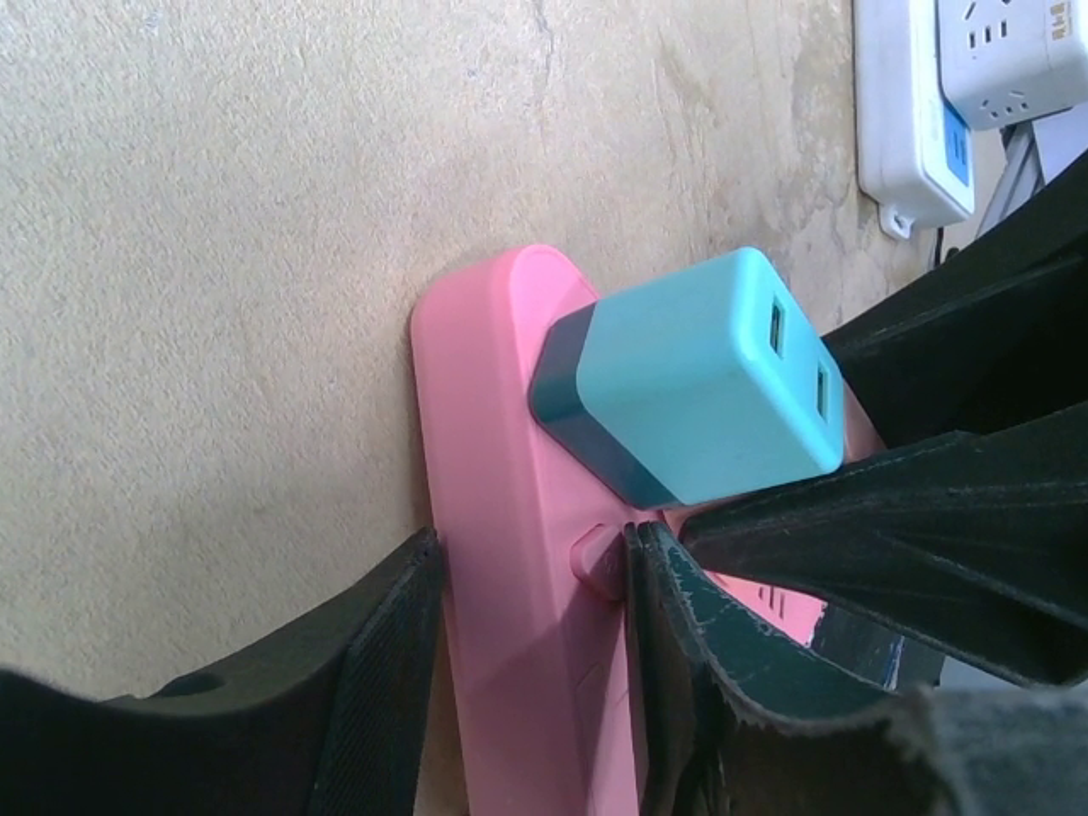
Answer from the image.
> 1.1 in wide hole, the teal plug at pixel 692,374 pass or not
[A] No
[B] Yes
[A]
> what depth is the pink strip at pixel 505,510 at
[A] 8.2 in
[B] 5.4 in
[B]
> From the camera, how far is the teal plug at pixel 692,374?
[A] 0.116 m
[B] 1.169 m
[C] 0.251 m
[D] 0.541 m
[A]
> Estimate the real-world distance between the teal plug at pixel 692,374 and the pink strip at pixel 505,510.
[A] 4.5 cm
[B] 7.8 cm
[A]
